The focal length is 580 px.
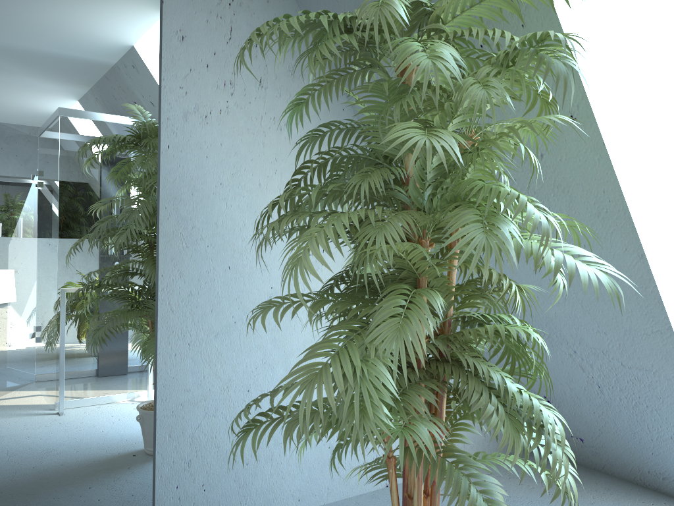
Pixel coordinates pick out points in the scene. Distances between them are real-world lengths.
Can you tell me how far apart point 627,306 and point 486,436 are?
1323 mm

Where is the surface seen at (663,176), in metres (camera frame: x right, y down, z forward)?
(1.19, -0.28, 2.12)

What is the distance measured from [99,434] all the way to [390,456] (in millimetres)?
1161

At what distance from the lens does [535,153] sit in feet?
6.99

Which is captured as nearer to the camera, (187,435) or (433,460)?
(433,460)

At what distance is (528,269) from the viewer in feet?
8.32

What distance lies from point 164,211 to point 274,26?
1065mm

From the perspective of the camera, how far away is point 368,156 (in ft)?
5.34

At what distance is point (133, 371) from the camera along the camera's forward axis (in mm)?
2181

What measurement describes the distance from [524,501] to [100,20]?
2.71 meters

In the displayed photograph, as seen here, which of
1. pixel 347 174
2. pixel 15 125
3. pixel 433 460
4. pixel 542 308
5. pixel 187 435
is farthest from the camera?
pixel 542 308

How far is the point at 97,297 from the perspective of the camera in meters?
2.10

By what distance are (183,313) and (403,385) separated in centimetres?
115

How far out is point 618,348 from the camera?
2.45 meters

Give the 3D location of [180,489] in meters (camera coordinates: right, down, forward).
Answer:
(-0.61, 0.92, 2.27)

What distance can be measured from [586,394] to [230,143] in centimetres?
202

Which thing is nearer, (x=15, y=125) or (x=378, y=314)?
(x=378, y=314)

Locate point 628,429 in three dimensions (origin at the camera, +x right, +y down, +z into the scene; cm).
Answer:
(136, 82, 273)

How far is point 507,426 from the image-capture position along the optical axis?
52.1 inches

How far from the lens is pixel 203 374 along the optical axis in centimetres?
232

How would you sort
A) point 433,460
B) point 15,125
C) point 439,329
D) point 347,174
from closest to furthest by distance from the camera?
1. point 433,460
2. point 439,329
3. point 347,174
4. point 15,125

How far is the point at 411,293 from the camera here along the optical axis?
4.42 feet

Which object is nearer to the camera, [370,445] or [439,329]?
[439,329]
